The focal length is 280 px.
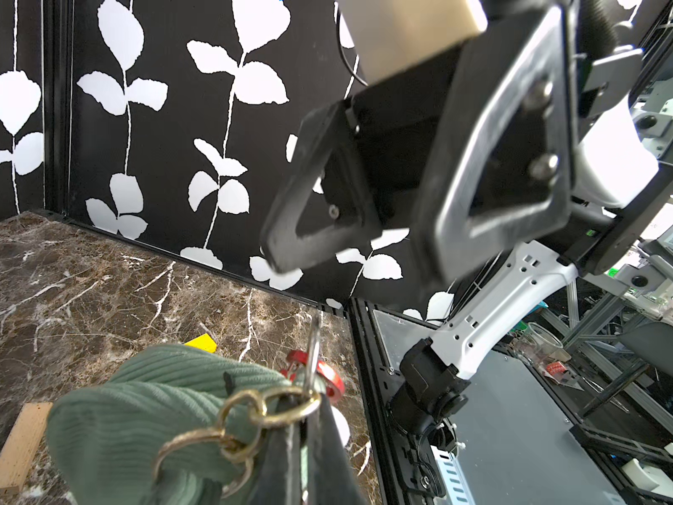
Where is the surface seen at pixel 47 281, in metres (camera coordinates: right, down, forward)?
(-0.458, 0.044, 0.399)

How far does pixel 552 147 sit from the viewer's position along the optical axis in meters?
0.09

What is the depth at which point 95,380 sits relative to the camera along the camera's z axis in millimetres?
328

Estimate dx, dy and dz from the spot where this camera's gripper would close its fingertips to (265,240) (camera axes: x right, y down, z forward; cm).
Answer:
(-1.5, -5.2, 0.4)

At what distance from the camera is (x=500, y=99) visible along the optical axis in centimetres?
7.5

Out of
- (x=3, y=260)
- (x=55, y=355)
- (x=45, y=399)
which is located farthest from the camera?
(x=3, y=260)

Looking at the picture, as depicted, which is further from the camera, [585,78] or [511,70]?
[585,78]

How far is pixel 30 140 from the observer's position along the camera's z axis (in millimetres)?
466

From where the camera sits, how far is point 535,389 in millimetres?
787

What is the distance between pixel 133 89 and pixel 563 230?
0.74 meters

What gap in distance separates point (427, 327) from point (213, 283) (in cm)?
57.3

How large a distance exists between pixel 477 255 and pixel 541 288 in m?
0.37

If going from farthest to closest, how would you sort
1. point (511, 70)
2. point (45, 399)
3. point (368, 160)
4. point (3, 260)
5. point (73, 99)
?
point (73, 99) → point (3, 260) → point (45, 399) → point (368, 160) → point (511, 70)

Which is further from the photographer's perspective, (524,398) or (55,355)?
(524,398)

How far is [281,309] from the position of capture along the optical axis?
0.59m

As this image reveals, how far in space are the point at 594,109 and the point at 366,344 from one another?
0.54 m

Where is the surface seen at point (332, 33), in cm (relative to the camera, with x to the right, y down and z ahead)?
(-1.0, -37.5, 50.9)

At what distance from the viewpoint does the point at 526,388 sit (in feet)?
2.52

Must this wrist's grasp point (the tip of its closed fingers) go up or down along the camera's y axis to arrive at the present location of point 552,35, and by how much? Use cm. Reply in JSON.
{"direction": "up", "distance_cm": 10.1}

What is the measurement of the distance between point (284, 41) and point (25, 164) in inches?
21.26

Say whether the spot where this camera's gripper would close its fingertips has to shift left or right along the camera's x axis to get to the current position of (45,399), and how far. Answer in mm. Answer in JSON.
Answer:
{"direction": "left", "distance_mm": 321}

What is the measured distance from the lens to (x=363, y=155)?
0.14 m

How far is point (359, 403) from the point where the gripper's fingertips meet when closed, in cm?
44.5

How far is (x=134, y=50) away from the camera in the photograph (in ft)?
1.57

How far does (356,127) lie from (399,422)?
18.24 inches

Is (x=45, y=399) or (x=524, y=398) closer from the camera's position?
(x=45, y=399)

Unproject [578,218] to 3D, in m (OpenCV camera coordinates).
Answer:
(0.280, -0.038, 0.364)
